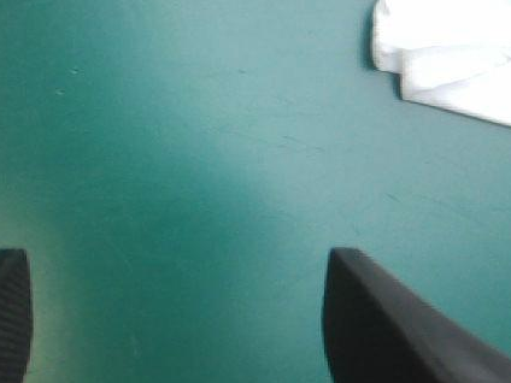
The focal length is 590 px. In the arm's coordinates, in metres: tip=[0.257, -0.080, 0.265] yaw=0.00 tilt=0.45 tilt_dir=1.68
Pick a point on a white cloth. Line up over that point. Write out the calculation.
White cloth: pixel (471, 10)
Going straight down, the gripper lands at: (199, 225)
Gap right in the picture ≈ 0.141 m
Gap up in the picture ≈ 0.105 m
Picture right, in the arm's axes = (cos(yaw), sin(yaw)) = (cos(0.00), sin(0.00)) = (1.000, 0.000)
Picture up, in the arm's axes = (-sin(yaw), cos(yaw)) = (0.000, 1.000)
Move = gap right × picture right + gap up × picture up = 0.141 × (1.000, 0.000) + 0.105 × (0.000, 1.000) = (0.141, 0.105) m
Target = tip + move = (0.257, -0.080) + (0.141, 0.105) = (0.398, 0.025) m
Distance to move = √(0.141² + 0.105²) = 0.176 m
Lined up before moving (within 0.02 m)? 0.176 ≥ 0.02, so no
